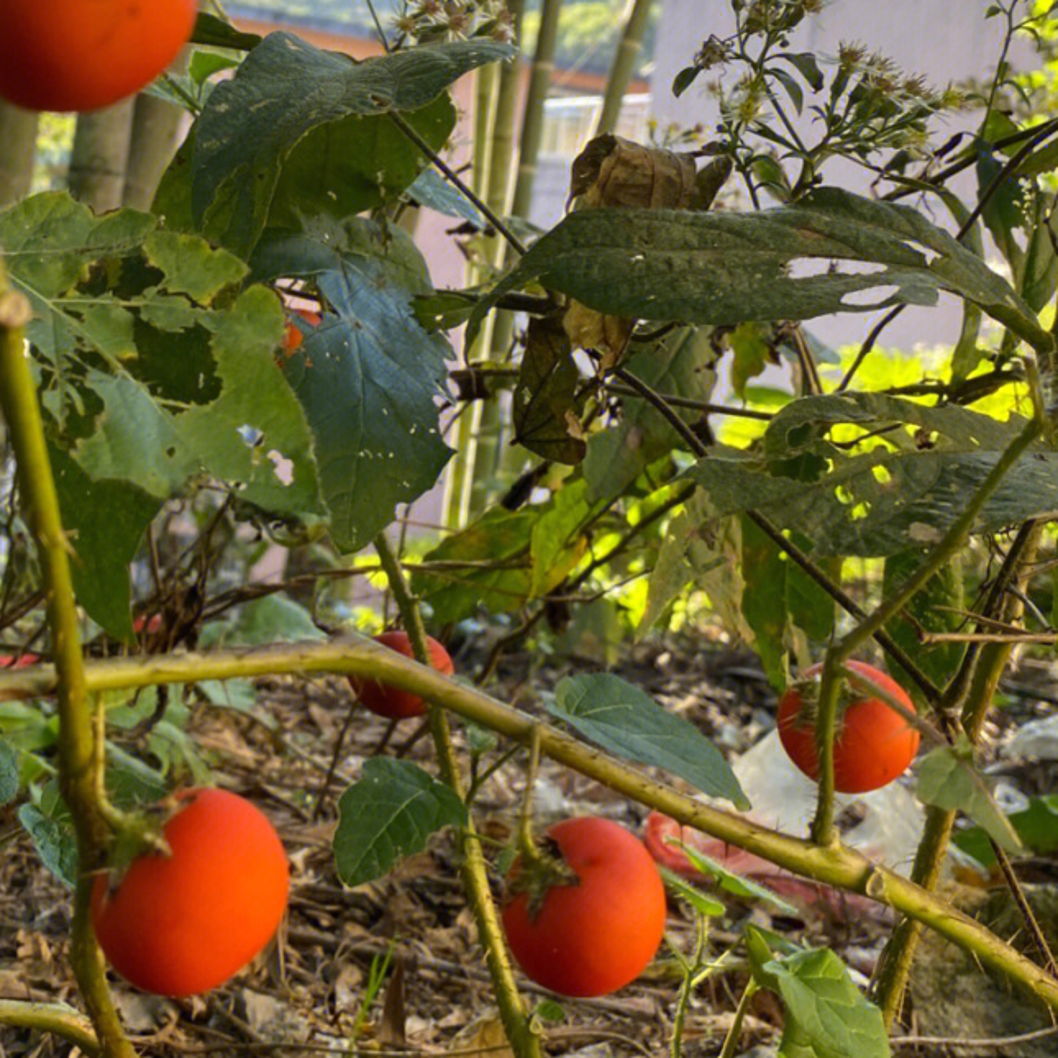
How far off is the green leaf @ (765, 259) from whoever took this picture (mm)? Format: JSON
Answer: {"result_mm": 376}
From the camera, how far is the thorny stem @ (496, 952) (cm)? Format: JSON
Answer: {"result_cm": 38.7}
